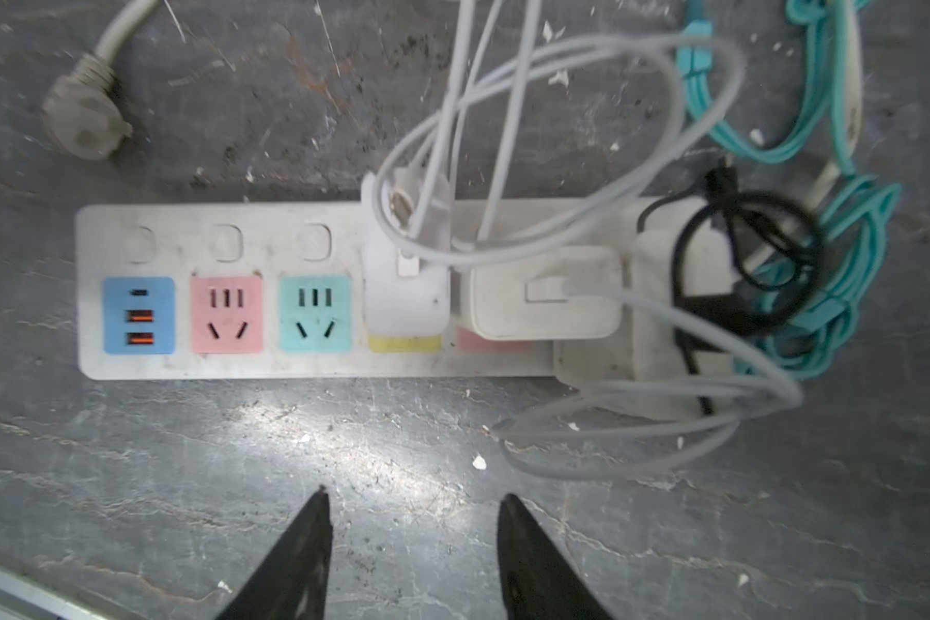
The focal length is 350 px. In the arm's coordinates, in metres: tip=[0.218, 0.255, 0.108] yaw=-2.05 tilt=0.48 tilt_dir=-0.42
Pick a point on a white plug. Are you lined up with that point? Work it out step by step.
White plug: pixel (404, 300)
Going straight down, the gripper lands at: (417, 408)
Offset right in the image ~ -0.002 m
Offset up in the image ~ 0.053 m
Image right, in the arm's axes = (cos(yaw), sin(yaw)) = (cos(-2.05), sin(-2.05)) = (-0.461, -0.887)
Image up, in the arm's axes = (-sin(yaw), cos(yaw)) = (0.887, -0.461)
Move = offset right * image right + offset up * image up = -0.002 * (-0.461, -0.887) + 0.053 * (0.887, -0.461) = (0.048, -0.023) m
New position = tip + move = (0.218, 0.255) + (0.048, -0.023) = (0.266, 0.232) m
Length of the move = sqrt(0.048**2 + (-0.023)**2) = 0.053 m
Lined up (within 0.02 m)? 0.053 >= 0.02, so no
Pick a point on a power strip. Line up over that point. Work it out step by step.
Power strip: pixel (262, 215)
Going straight down, the gripper lands at: (417, 408)
Offset right in the image ~ -0.071 m
Offset up in the image ~ 0.093 m
Image right, in the arm's axes = (cos(yaw), sin(yaw)) = (cos(-2.05), sin(-2.05)) = (-0.461, -0.887)
Image up, in the arm's axes = (-sin(yaw), cos(yaw)) = (0.887, -0.461)
Move = offset right * image right + offset up * image up = -0.071 * (-0.461, -0.887) + 0.093 * (0.887, -0.461) = (0.115, 0.020) m
New position = tip + move = (0.218, 0.255) + (0.115, 0.020) = (0.333, 0.275) m
Length of the move = sqrt(0.115**2 + 0.020**2) = 0.117 m
Lined up to begin with (within 0.02 m)? 0.117 >= 0.02, so no
